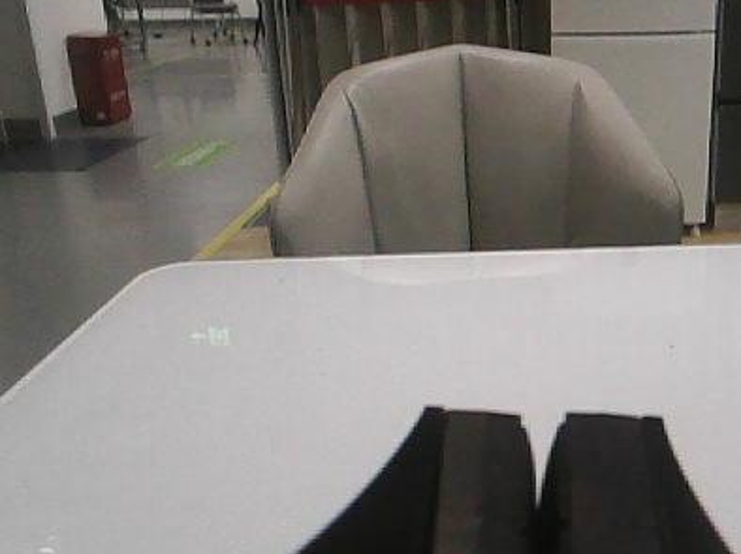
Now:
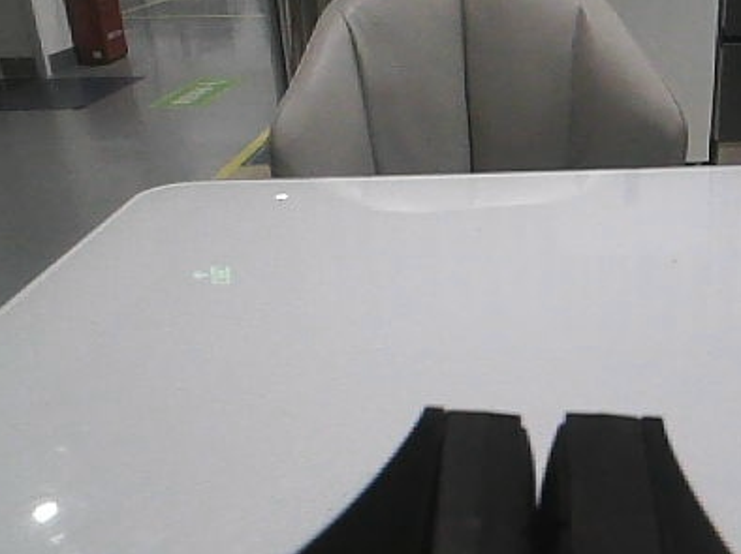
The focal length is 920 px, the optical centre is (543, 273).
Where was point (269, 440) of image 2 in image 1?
[268, 540]
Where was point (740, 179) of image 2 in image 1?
[737, 256]
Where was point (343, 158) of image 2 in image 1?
[343, 233]
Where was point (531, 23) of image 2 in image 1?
[530, 99]
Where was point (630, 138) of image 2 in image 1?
[628, 211]
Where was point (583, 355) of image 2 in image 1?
hidden
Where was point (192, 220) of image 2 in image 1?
[194, 301]
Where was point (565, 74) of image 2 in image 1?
[563, 148]
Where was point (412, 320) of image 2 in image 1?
[412, 408]
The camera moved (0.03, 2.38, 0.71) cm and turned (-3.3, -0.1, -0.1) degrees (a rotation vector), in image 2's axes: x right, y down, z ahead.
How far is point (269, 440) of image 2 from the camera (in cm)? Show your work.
Match in image 1: (268, 540)
Lens distortion: small
With the camera's turn undone = (268, 540) rotated by (3.3, 0.1, 0.1) degrees = (273, 483)
Parallax in y = 483 - 440 = 43 px
Pixels from centre = 483 - 273 = 210 px
Depth = (focal length * move down - pixels from centre * move ahead) / parallax = (920 * 2.38 - 210 * 0.71) / 43 = (2189.6 - 149.1) / 43 = 2040.5 / 43 = 47.5 cm
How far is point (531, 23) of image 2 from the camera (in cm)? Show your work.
Match in image 1: (530, 99)
Lens distortion: small
With the camera's turn undone = (530, 99) rotated by (3.3, 0.1, 0.1) degrees = (532, 43)
Parallax in y = 43 - 23 = 20 px
Pixels from centre = 43 - 273 = -230 px
Depth = (focal length * move down - pixels from centre * move ahead) / parallax = (920 * 2.38 - (-230) * 0.71) / 20 = (2189.6 - (-163.3)) / 20 = 2352.9 / 20 = 117.6 cm
